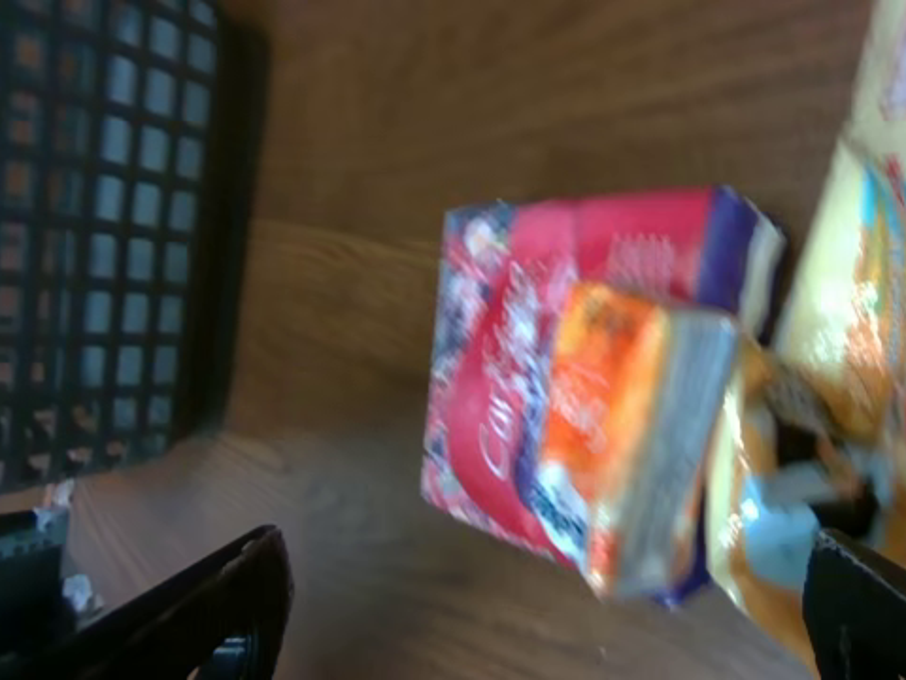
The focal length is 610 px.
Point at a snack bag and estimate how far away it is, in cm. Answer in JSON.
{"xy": [644, 352], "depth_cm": 14.4}
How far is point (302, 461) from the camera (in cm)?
41.1
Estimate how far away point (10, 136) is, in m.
0.353
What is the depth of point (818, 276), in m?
0.203
